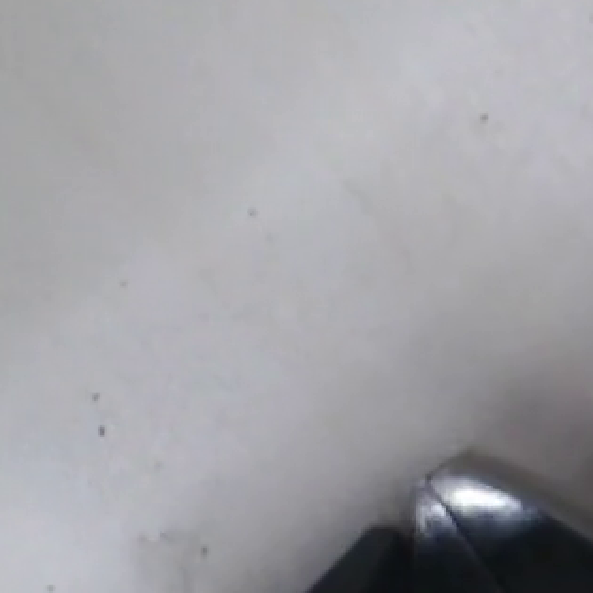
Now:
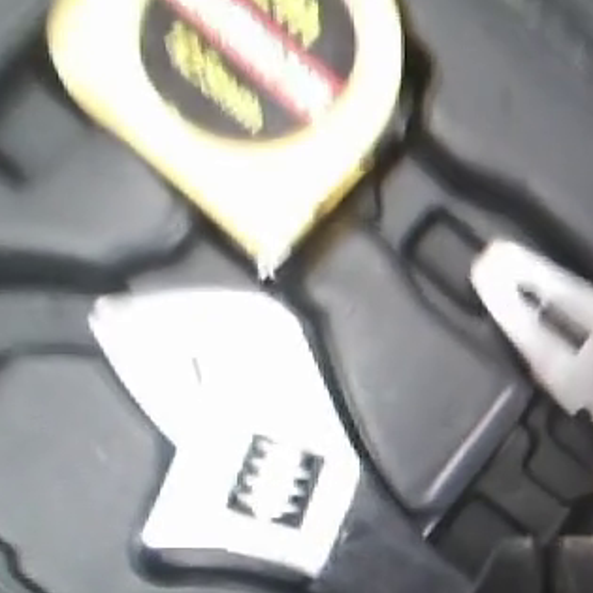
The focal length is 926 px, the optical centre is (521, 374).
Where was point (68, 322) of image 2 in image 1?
out of view
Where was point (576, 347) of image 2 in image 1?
out of view
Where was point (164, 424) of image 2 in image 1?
out of view
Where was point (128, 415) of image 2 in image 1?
out of view
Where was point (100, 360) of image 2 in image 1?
out of view
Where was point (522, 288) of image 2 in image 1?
out of view
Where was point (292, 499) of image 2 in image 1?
out of view
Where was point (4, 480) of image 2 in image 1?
out of view
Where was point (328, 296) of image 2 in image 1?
out of view
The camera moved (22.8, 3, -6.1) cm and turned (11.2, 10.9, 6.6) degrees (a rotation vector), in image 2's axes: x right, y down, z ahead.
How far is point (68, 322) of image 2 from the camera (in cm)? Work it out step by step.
In image 1: out of view, so can't triangulate
Estimated depth ~ 19.6 cm
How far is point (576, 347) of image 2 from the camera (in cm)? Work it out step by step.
In image 1: out of view, so can't triangulate
Estimated depth ~ 20.1 cm
